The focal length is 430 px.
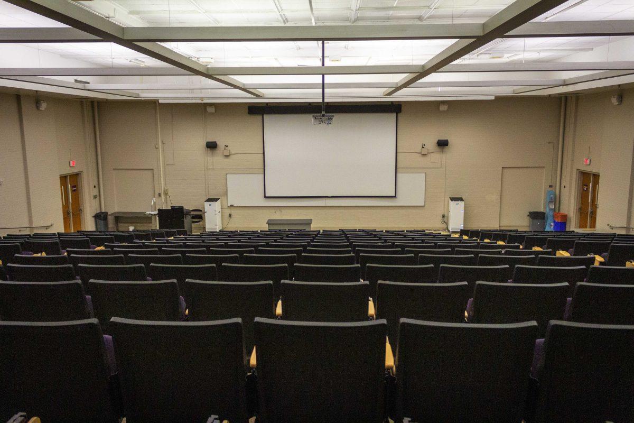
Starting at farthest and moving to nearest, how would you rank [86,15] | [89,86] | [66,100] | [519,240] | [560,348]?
[66,100]
[89,86]
[519,240]
[86,15]
[560,348]

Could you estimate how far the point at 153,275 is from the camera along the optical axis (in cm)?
409

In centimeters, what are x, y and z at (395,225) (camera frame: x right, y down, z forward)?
(280, 50, 1541)

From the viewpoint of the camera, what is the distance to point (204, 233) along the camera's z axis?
1132 cm

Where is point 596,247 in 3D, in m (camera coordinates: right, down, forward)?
(3.98, 0.51, 6.15)

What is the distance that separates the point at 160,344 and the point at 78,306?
1.55 m

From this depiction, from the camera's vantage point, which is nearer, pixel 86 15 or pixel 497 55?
pixel 86 15

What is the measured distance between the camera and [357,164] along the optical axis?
15.0 meters

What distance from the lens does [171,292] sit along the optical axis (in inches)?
123

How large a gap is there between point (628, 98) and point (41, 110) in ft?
52.1

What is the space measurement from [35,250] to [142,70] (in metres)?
3.62

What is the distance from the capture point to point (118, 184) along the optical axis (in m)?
15.5

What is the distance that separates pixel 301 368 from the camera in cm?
197

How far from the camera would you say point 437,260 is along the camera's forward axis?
484 centimetres

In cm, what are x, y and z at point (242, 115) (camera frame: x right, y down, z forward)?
(-256, -331, 1490)

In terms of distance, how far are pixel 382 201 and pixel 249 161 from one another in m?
4.89

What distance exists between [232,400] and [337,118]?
44.0ft

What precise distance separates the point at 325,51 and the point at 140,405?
30.5 ft

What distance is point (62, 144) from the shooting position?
13219 mm

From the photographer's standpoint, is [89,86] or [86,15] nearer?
[86,15]

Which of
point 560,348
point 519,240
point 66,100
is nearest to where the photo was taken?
point 560,348

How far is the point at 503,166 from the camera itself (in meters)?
15.0
